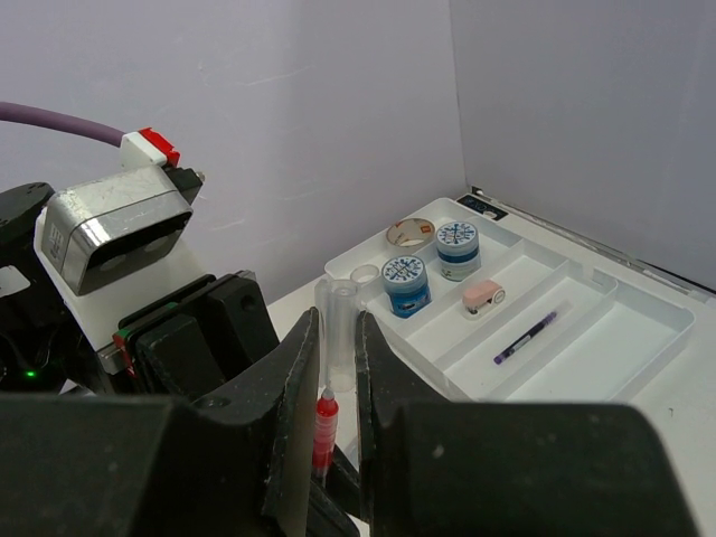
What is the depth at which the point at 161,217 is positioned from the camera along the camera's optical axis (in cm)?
15.2

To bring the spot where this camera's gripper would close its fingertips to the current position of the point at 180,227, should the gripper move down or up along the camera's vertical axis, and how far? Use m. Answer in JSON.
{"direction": "up", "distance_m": 0.035}

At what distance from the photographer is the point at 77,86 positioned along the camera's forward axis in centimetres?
52.5

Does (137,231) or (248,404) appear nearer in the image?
(248,404)

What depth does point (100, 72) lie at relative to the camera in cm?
53.0

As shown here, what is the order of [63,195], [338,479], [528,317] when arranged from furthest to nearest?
1. [528,317]
2. [338,479]
3. [63,195]

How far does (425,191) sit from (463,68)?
232 mm

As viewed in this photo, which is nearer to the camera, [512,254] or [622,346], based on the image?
[622,346]

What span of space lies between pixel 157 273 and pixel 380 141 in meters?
0.64

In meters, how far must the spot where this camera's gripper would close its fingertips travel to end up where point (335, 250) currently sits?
0.69

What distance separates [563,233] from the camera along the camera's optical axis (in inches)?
29.21

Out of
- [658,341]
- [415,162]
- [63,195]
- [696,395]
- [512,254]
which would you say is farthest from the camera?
[415,162]

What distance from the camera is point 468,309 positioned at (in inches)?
24.43

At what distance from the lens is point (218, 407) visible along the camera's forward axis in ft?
0.23

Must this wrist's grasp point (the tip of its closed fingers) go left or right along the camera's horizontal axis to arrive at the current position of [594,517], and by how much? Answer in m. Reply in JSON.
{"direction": "right", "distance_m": 0.022}

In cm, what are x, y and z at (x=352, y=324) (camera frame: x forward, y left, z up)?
(14.2, 0.2, -1.6)

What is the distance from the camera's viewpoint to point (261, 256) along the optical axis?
75.9 centimetres

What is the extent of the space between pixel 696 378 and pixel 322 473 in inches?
19.51

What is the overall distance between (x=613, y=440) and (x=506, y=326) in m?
0.60

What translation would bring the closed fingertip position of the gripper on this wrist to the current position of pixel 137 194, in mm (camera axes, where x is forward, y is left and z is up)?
(1, 70, 44)

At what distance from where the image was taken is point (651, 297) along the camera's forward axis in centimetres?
53.7

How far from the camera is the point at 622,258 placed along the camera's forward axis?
0.67 meters

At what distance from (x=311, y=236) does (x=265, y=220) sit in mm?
94

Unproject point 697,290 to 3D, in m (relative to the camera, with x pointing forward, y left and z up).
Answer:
(0.585, -0.458, -0.021)

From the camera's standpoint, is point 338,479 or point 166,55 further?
point 166,55

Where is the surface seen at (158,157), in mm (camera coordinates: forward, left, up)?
(176, 81, 48)
